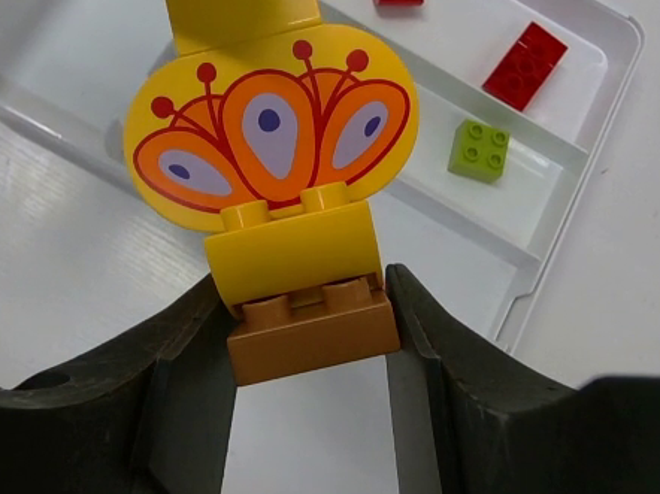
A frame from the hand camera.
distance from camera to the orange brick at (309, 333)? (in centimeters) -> Looks like 11.4 centimeters.
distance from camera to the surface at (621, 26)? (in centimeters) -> Looks like 39.2 centimeters.
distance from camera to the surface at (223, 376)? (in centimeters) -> Looks like 11.8 centimeters.
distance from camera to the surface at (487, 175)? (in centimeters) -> Looks like 38.0 centimeters.
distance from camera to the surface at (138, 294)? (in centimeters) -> Looks like 35.8 centimeters.
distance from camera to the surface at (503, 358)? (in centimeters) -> Looks like 8.9 centimeters.
